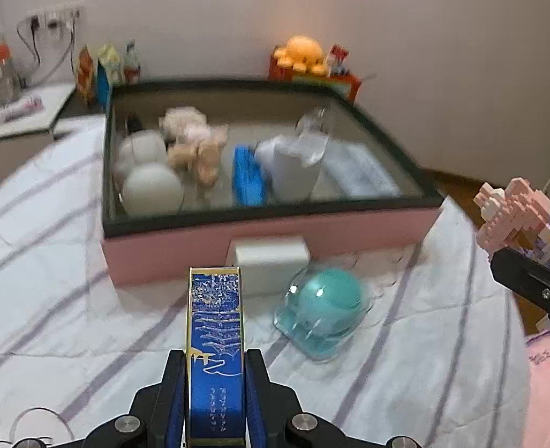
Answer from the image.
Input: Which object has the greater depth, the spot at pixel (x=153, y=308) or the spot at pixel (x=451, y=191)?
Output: the spot at pixel (x=451, y=191)
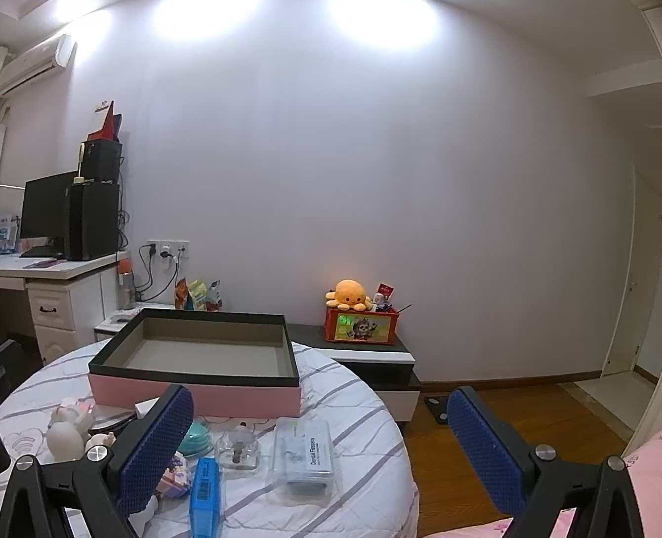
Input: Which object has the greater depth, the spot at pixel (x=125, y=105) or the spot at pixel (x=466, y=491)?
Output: the spot at pixel (x=125, y=105)
